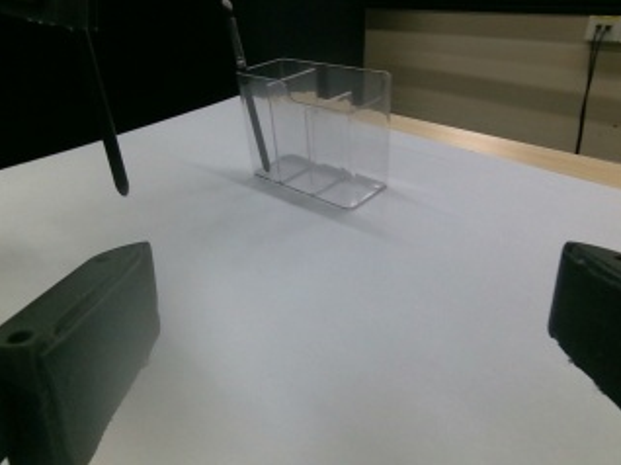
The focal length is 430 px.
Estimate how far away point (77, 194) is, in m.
0.417
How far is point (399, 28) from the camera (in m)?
1.542
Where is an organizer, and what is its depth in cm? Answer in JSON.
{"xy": [323, 122], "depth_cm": 32.6}
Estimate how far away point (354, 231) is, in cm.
32.9
